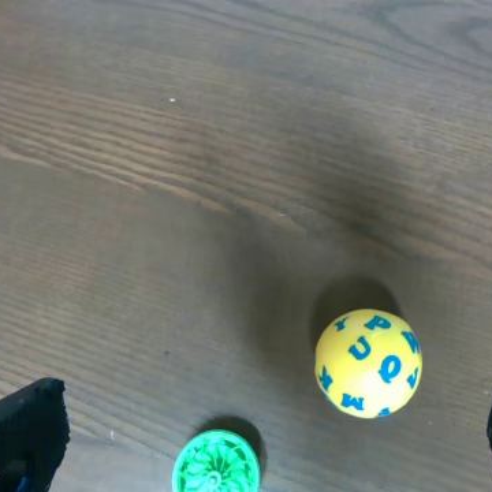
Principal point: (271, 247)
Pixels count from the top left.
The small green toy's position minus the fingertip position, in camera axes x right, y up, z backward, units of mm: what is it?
(-32, -95, -167)
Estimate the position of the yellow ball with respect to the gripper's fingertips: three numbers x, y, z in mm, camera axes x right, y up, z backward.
(55, -26, -154)
